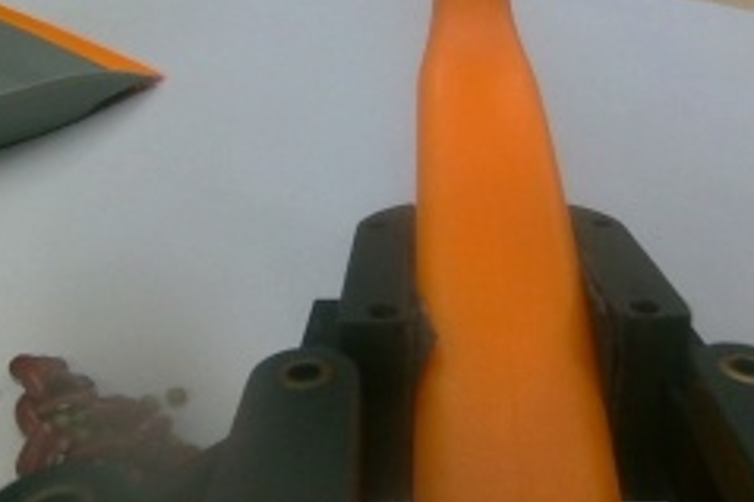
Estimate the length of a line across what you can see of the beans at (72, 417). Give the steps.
Actual size: about 4.2 cm
Endpoints: (17, 414), (172, 423)
Apparent size = sqrt((172 - 17)^2 + (423 - 414)^2) = 155 px
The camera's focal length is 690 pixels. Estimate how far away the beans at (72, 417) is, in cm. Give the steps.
Distance = focal length * actual size / apparent size = 690 * 4.2 / 155 = 18.7 cm
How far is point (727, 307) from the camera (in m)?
0.20
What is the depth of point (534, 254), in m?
0.09
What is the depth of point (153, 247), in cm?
23.5
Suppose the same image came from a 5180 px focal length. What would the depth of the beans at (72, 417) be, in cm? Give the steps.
Distance = focal length * actual size / apparent size = 5180 * 4.2 / 155 = 140.4 cm
